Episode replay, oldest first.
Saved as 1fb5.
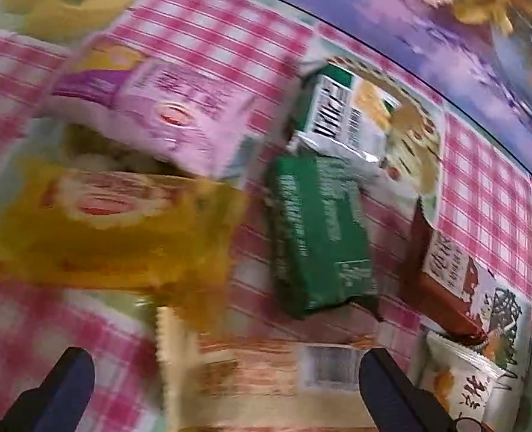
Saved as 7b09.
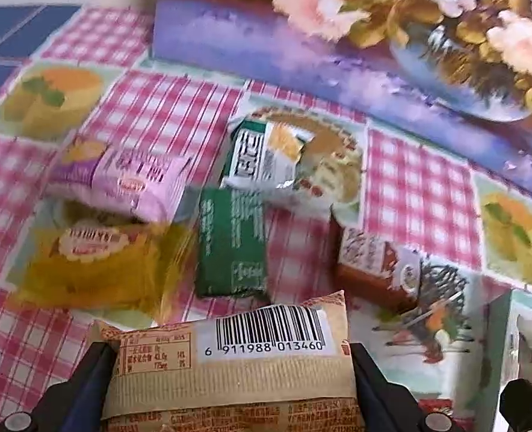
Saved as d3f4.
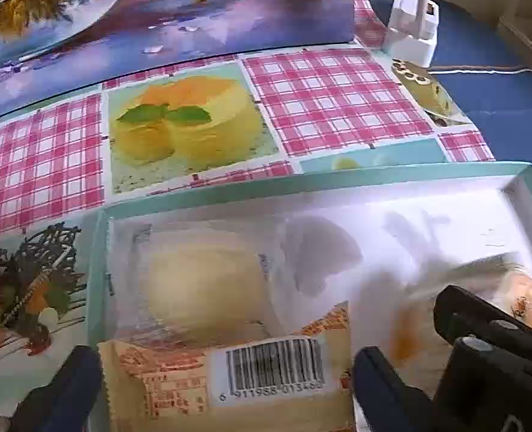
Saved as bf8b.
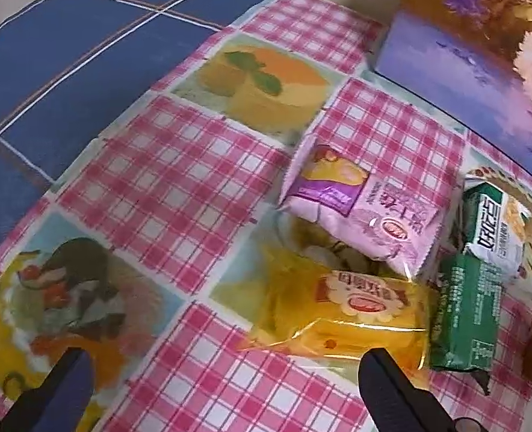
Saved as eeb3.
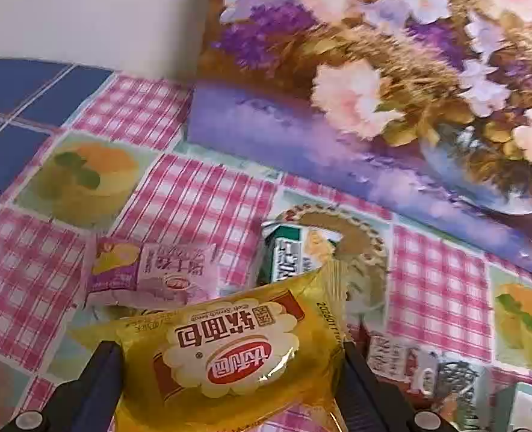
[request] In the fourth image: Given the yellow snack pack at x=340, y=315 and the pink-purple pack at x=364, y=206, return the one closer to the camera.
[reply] The closer one is the yellow snack pack.
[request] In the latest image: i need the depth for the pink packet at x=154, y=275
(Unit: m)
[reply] It's 0.248 meters away.
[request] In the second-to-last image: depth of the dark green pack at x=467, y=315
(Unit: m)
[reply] Depth: 0.198 meters.
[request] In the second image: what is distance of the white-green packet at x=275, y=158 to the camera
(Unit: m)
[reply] I'd estimate 0.277 meters.
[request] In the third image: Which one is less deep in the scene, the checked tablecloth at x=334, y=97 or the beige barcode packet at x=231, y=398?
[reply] The beige barcode packet is closer to the camera.
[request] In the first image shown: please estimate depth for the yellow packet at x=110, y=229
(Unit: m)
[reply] Roughly 0.116 meters.
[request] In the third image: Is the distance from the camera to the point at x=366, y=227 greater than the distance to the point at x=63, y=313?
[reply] Yes
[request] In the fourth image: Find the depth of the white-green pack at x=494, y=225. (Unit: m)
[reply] About 0.236 meters from the camera.
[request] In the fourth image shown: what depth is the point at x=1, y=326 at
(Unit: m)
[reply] Close to 0.184 meters.
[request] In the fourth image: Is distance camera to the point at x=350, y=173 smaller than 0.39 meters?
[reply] Yes
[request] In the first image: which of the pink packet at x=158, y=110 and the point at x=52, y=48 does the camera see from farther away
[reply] That would be the point at x=52, y=48.
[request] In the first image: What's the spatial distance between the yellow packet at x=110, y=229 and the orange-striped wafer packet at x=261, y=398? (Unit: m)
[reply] Just about 0.077 meters.
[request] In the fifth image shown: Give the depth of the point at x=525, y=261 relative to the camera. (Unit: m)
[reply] That's 0.371 meters.
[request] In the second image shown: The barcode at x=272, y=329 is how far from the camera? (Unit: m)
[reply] 0.103 meters from the camera.
